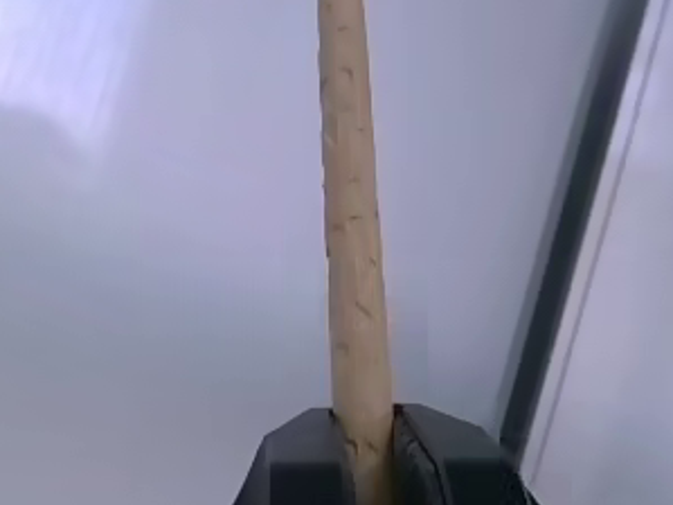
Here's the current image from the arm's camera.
closer one? pixel (505, 485) / the single wooden chopstick seen at (345, 165)
A. the single wooden chopstick seen at (345, 165)
B. pixel (505, 485)
B.
What's the depth of pixel (343, 431) in this frame?
A. 0.159 m
B. 0.090 m
B.
What's the depth to pixel (415, 422)?
A. 0.040 m
B. 0.128 m
C. 0.087 m
D. 0.059 m
C.
What's the camera's distance to pixel (316, 447)?
A. 0.302 m
B. 0.082 m
C. 0.158 m
B.
